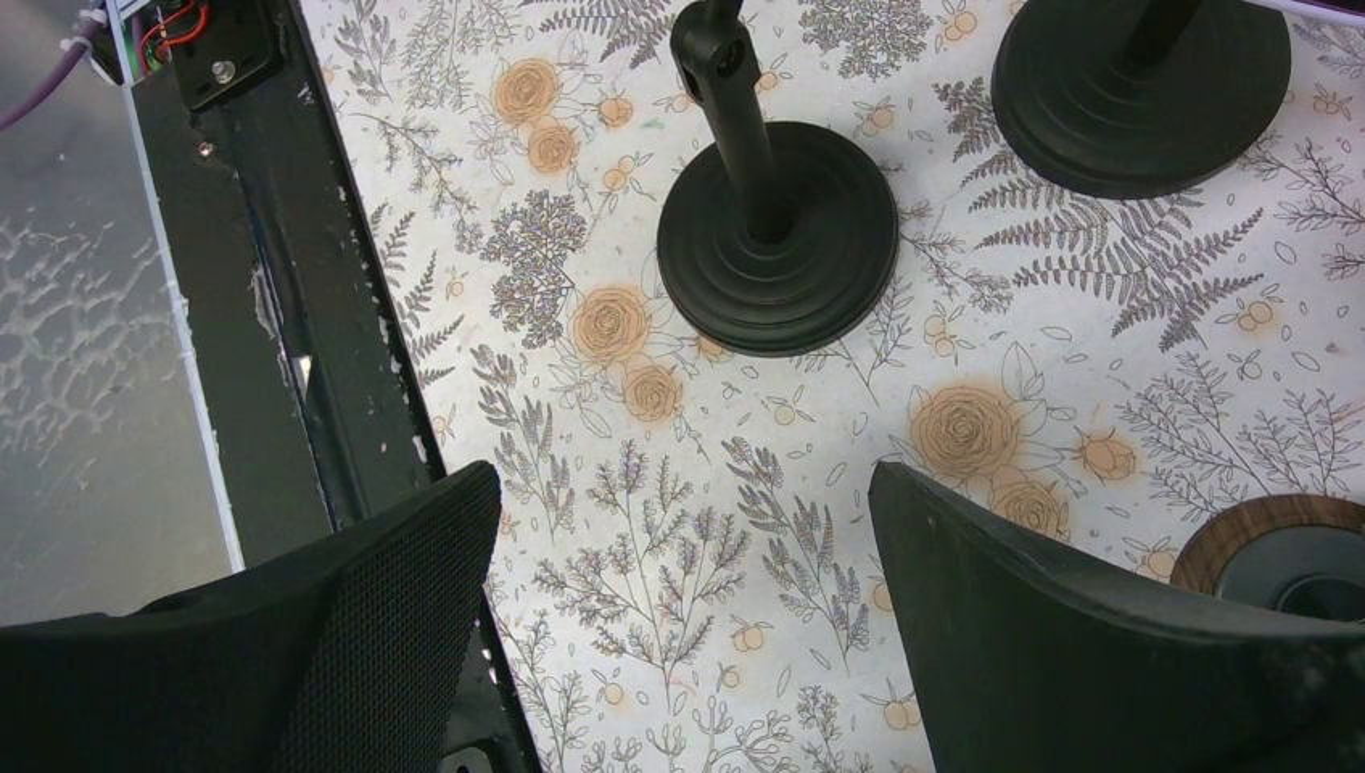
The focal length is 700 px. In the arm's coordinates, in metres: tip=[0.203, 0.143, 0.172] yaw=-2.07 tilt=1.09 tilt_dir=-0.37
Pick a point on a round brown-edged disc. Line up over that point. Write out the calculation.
Round brown-edged disc: at (1267, 514)
Spot straight below the gripper: (782, 507)
Error right in the image ≈ 0.185 m
Error up in the image ≈ -0.006 m
Image right, in the arm's axes = (cos(yaw), sin(yaw)) = (cos(-2.07), sin(-2.07)) = (-0.479, -0.878)
Image up, in the arm's axes = (-sin(yaw), cos(yaw)) = (0.878, -0.479)
Move = error right · image right + error up · image up = 0.185 · (-0.479, -0.878) + (-0.006) · (0.878, -0.479) = (-0.094, -0.160) m
Goal = tip + move = (0.203, 0.143) + (-0.094, -0.160) = (0.109, -0.017) m
Distance to move = √((-0.094)² + (-0.160)²) = 0.186 m
Lined up to begin with (within 0.02 m)? 0.186 ≥ 0.02, so no
